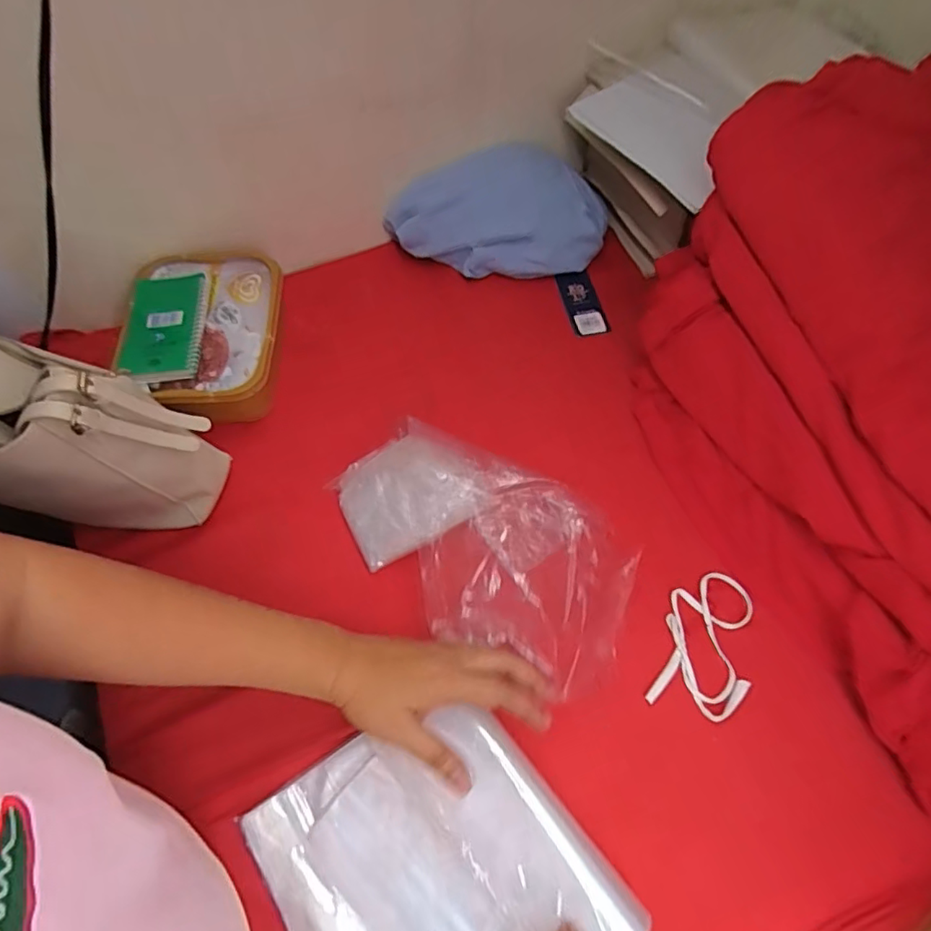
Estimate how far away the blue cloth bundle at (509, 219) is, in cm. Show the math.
Endpoints: (384, 219), (607, 219)
Real size ~ 29.9 cm
Size in pixels = 607 - 384 = 223 px
Focal length ~ 560 px
Distance from the camera = focal length * real size / size in pixels = 560 * 29.9 / 223 = 75.1 cm
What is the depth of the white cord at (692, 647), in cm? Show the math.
Endpoints: (712, 571), (713, 723)
Real size ~ 14.5 cm
Size in pixels = sqrt((713 - 712)**2 + (723 - 571)**2) = 152 px
Distance from the camera = focal length * real size / size in pixels = 560 * 14.5 / 152 = 53.4 cm
